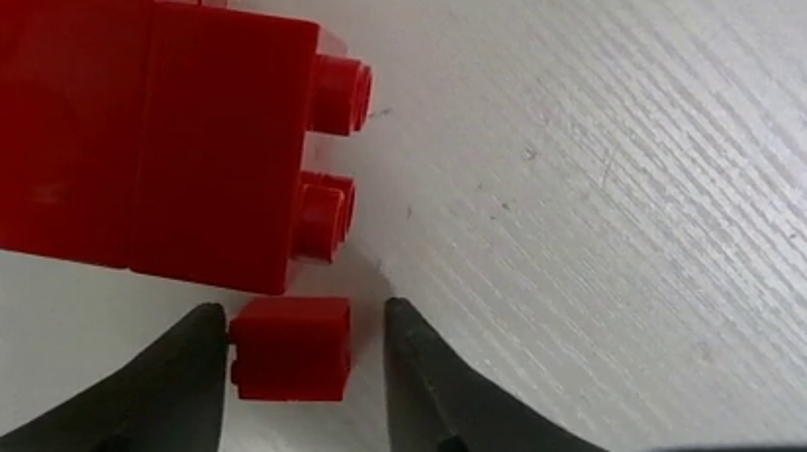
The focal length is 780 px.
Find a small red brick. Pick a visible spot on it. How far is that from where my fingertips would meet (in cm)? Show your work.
Where the fingertips would meet: at (304, 317), depth ≈ 14.9 cm
Small red brick: at (292, 347), depth ≈ 14.1 cm
Ahead = object depth - fingertip depth = 14.1 - 14.9 = -0.8 cm
Right of the fingertips ≈ -0.2 cm
Down from the fingertips ≈ 0.4 cm
Straight-line distance = √(ahead² + right² + down²) = √((-0.8)² + (-0.2)² + 0.4²) = 0.9 cm
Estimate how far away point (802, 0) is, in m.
0.133
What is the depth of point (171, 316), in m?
0.156
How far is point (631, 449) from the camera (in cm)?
14.8
